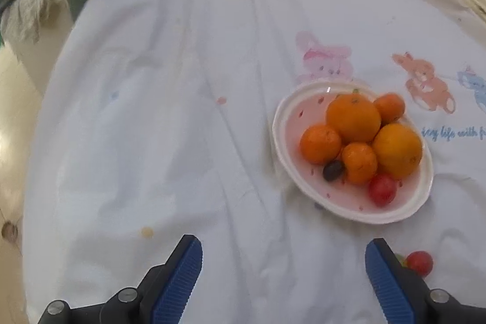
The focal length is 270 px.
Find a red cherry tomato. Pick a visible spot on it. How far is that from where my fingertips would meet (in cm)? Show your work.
Where the fingertips would meet: at (282, 241), depth ≈ 13.1 cm
Red cherry tomato: at (382, 187), depth ≈ 26.5 cm
Ahead = object depth - fingertip depth = 26.5 - 13.1 = 13.4 cm
Right of the fingertips ≈ 10.2 cm
Down from the fingertips ≈ -1.8 cm
Distance = √(ahead² + right² + down²) = √(13.4² + 10.2² + (-1.8)²) = 16.9 cm
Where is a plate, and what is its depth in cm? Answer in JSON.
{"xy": [302, 109], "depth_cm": 32.2}
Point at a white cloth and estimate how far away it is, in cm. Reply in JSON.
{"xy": [176, 65], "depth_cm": 31.3}
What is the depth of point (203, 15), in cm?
37.1
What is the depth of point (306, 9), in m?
0.436
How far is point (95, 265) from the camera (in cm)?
17.9
